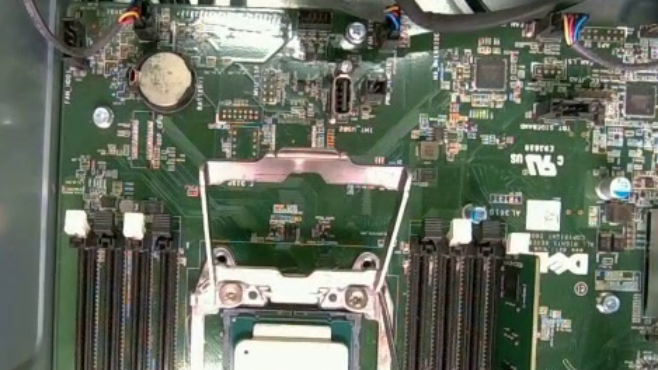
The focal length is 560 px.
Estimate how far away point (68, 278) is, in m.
0.213
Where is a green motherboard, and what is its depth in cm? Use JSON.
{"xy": [295, 234], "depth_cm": 21.4}
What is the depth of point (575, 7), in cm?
22.5
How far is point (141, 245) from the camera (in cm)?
20.7
